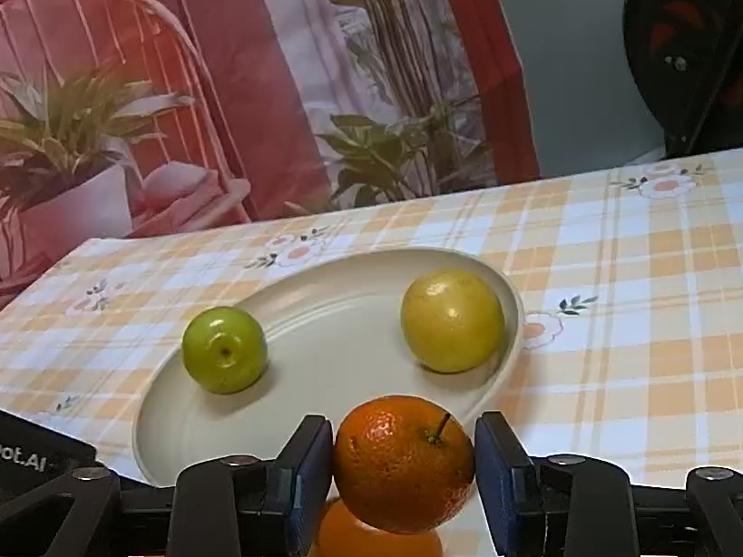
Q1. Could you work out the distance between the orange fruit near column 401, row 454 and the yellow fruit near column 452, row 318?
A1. That's roughly 16.3 centimetres.

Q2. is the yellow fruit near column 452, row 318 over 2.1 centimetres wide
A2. yes

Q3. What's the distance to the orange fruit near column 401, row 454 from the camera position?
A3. That's 13.3 centimetres.

